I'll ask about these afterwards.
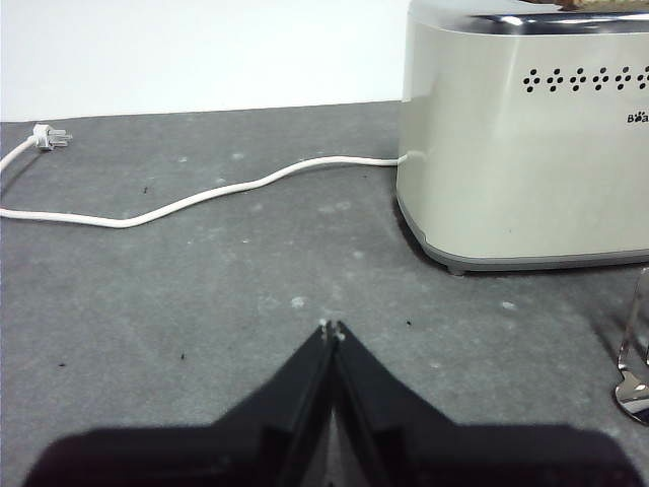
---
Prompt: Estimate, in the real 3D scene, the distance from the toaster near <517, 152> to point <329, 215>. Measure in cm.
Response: 19.4 centimeters.

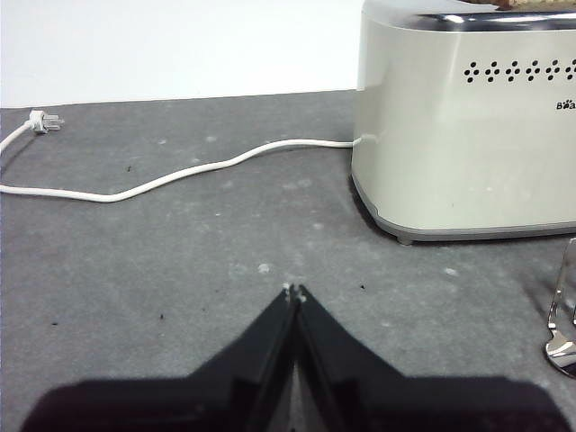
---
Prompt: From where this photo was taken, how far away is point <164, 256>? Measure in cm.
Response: 34.6 centimeters.

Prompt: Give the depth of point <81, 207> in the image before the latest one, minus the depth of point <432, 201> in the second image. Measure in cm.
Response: 14.5 centimeters.

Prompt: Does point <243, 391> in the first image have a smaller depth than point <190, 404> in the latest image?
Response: No.

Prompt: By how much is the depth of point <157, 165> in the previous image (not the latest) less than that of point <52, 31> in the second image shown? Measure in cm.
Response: 12.2 centimeters.

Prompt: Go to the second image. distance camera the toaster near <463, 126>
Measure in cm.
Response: 28.1 centimeters.

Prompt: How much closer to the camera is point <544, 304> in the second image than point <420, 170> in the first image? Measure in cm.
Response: 4.8 centimeters.

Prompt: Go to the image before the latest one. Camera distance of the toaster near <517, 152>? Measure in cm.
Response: 28.4 centimeters.

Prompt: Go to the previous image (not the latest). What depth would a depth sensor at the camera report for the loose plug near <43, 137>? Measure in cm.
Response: 59.2 centimeters.

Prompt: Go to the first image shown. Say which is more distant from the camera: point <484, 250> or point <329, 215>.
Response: Point <329, 215>.

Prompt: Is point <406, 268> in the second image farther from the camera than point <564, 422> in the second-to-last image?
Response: Yes.

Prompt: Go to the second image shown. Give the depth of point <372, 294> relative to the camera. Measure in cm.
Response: 30.1 centimeters.

